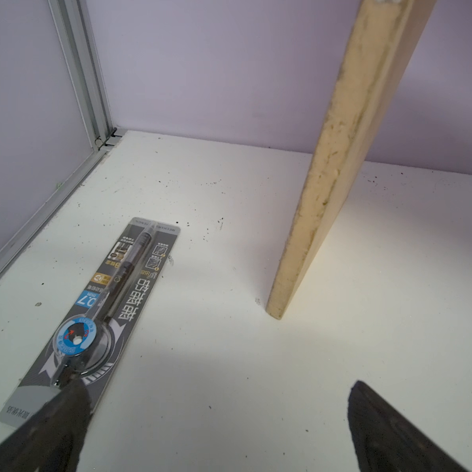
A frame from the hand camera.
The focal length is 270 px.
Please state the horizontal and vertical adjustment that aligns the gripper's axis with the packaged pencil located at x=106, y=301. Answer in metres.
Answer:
Left by 0.094 metres and down by 0.055 metres
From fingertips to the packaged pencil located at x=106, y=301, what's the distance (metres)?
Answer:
About 0.158 metres
